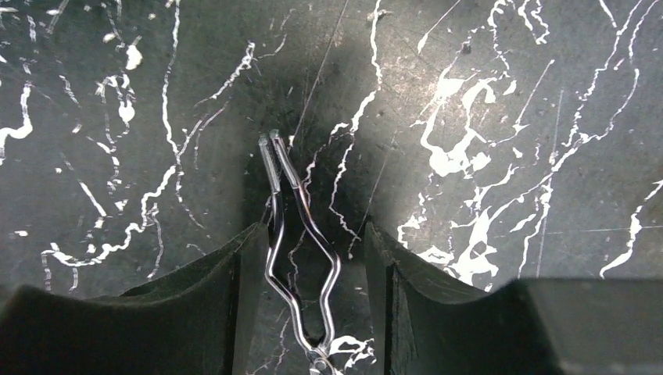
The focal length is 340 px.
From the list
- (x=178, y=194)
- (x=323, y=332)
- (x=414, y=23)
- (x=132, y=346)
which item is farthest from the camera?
(x=323, y=332)

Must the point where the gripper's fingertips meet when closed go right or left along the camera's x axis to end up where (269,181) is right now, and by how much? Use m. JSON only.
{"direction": "left", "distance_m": 0.019}

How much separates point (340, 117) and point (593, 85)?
0.10 metres

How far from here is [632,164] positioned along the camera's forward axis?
5.52 inches

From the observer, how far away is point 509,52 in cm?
12.8

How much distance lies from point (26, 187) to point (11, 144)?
19mm

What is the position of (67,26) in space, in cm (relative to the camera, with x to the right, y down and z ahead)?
(-10.2, -6.3, 12.9)

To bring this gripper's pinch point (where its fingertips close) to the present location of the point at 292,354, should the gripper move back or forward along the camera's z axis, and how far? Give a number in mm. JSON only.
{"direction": "forward", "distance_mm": 26}

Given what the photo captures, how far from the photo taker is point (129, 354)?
0.169 feet

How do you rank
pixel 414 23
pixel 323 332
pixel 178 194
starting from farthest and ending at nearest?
pixel 323 332 → pixel 178 194 → pixel 414 23

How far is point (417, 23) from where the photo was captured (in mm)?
126

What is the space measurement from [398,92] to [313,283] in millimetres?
94

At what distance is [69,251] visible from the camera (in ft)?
0.52

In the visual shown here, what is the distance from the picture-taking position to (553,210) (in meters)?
0.15

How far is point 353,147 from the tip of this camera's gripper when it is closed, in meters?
0.04

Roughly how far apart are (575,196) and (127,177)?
0.20m

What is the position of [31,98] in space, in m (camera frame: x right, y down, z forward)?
(-0.124, -0.038, 0.138)

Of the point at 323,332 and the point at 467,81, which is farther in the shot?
the point at 323,332

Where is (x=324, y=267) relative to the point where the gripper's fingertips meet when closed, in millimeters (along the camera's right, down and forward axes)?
(4, 18, 9)

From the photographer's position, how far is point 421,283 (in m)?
0.08

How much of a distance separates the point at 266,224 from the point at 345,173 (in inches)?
1.67

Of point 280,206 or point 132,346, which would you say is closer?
point 132,346

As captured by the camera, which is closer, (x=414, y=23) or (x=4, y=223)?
(x=414, y=23)

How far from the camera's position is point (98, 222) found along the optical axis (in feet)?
0.51

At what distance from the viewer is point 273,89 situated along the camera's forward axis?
135mm

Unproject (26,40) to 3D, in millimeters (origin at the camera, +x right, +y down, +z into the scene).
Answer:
(-119, -59, 131)

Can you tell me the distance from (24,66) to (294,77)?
0.11 meters
